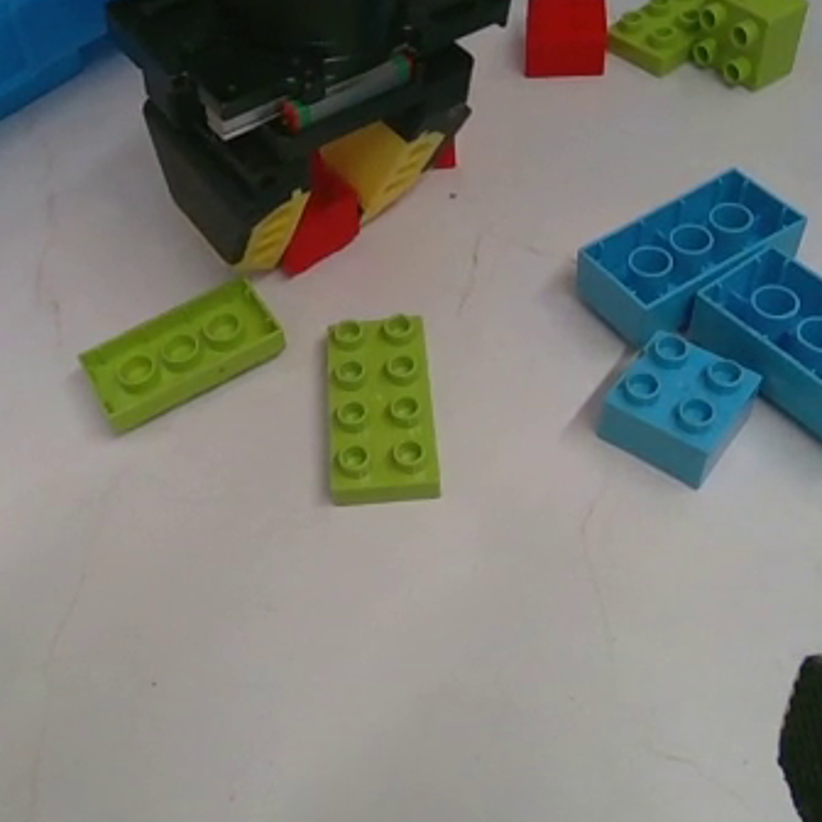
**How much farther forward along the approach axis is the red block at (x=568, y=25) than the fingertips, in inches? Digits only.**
13.2

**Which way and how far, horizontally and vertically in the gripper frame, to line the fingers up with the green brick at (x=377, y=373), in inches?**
right 1.0; down 2.6

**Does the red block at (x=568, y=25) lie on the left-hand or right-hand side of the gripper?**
right

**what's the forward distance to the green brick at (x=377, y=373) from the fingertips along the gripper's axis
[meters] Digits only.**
0.200

